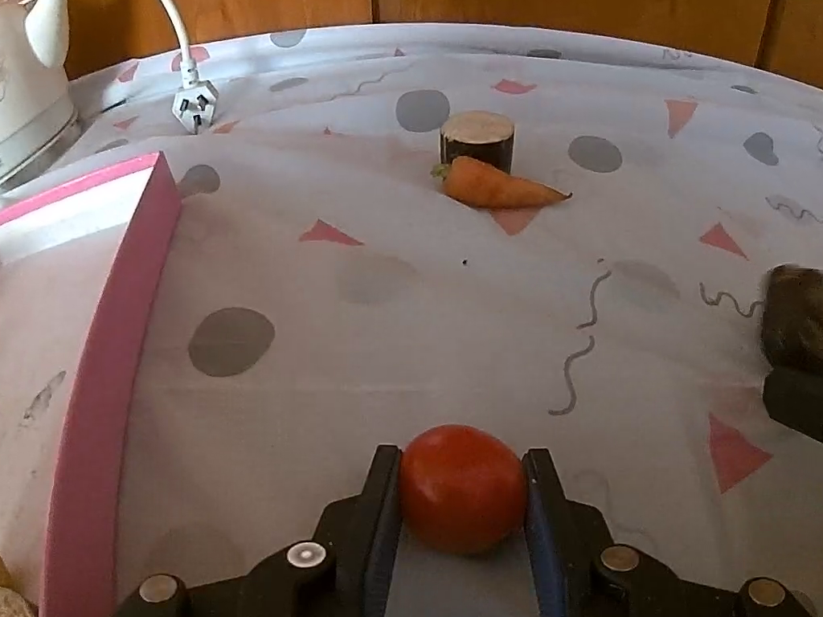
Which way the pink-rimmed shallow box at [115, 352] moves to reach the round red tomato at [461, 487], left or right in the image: right.
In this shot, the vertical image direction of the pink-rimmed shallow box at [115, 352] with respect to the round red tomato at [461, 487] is up.
